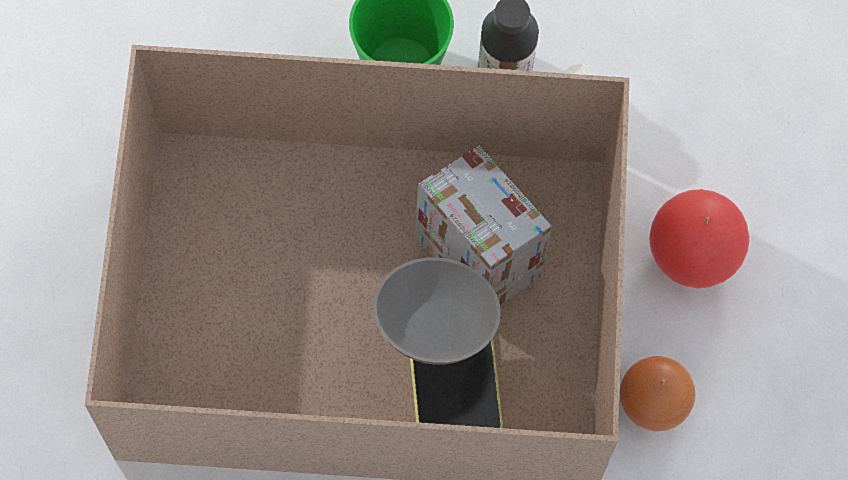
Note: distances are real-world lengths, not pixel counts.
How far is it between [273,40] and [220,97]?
13.5cm

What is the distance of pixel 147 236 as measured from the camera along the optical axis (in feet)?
5.551

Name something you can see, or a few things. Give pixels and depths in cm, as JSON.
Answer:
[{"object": "bowl", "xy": [436, 310], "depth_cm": 161.0}, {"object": "cup", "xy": [401, 30], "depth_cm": 175.0}]

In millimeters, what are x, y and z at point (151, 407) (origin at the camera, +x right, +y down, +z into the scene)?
(-204, 125, 1466)

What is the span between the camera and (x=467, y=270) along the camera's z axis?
1606 millimetres

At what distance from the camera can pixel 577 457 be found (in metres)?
1.516

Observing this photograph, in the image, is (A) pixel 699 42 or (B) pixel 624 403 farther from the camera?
(A) pixel 699 42

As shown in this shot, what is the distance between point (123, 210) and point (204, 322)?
0.151m

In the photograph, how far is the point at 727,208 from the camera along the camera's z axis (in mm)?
1636

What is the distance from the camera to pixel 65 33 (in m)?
1.762

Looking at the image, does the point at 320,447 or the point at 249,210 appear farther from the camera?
the point at 249,210

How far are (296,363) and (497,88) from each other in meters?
0.289

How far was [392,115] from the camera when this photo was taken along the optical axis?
165.8cm

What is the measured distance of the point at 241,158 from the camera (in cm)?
171.9

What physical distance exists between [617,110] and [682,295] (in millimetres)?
181

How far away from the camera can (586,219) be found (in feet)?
5.590

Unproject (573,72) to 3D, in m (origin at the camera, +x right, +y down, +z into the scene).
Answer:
(0.128, -0.143, 1.670)

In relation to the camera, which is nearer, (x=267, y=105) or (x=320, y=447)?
(x=320, y=447)
